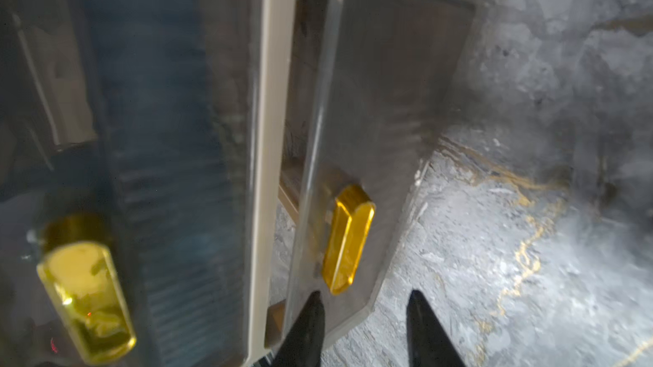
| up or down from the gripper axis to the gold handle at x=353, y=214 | up |
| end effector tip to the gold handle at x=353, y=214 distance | 1 inch |
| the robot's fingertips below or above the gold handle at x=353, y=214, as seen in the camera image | below |
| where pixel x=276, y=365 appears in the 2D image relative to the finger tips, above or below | below |
